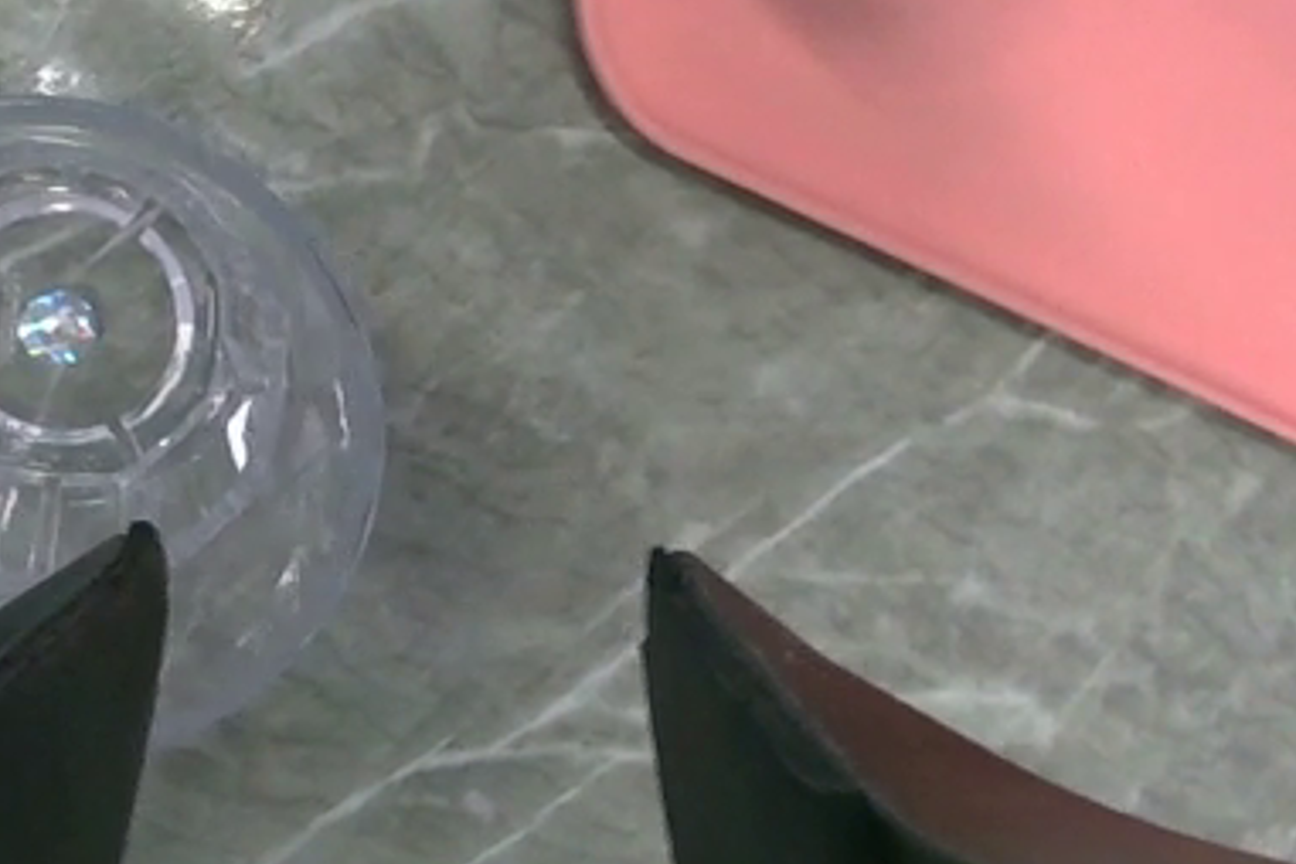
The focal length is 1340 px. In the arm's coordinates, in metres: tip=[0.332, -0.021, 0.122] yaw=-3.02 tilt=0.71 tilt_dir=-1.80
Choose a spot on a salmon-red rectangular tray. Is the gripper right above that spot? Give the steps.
Salmon-red rectangular tray: pixel (1219, 181)
Going straight down, the gripper lands at: (265, 381)
Offset right in the picture: about 0.208 m
Offset up in the picture: about 0.038 m
Picture right, in the arm's axes = (cos(yaw), sin(yaw)) = (cos(-3.02), sin(-3.02)) = (-0.993, -0.121)
Picture up, in the arm's axes = (-sin(yaw), cos(yaw)) = (0.121, -0.993)
Move = offset right * picture right + offset up * picture up = 0.208 * (-0.993, -0.121) + 0.038 * (0.121, -0.993) = (-0.202, -0.063) m
New position = tip + move = (0.332, -0.021) + (-0.202, -0.063) = (0.130, -0.084) m
Distance to move = sqrt((-0.202)^2 + (-0.063)^2) = 0.212 m
Lined up (within 0.02 m)? 0.212 >= 0.02, so no
